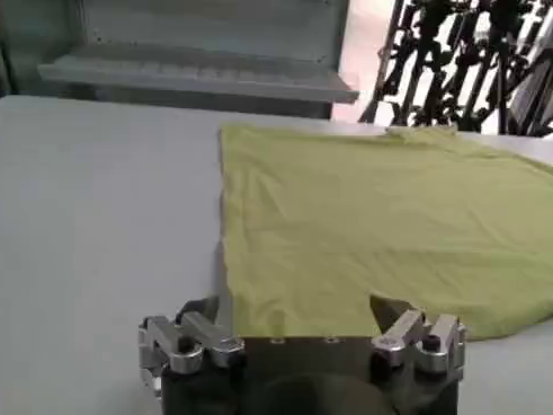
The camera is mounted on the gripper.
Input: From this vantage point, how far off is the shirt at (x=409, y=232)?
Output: 0.383 metres
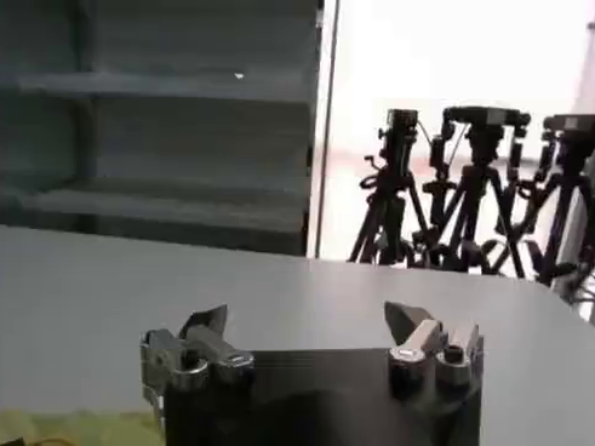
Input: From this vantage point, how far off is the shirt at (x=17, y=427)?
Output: 0.283 metres
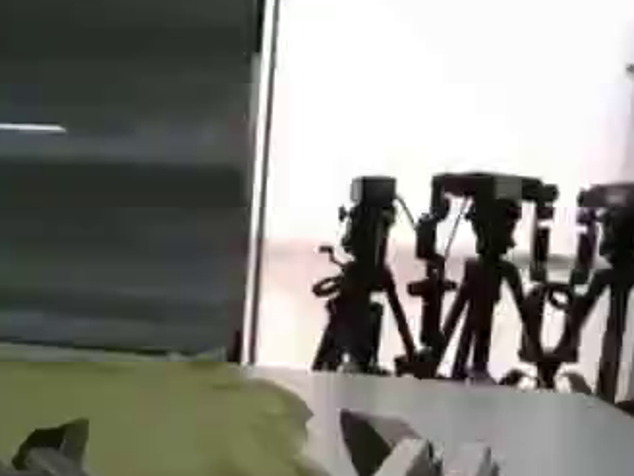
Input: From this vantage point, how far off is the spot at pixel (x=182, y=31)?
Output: 1.549 metres
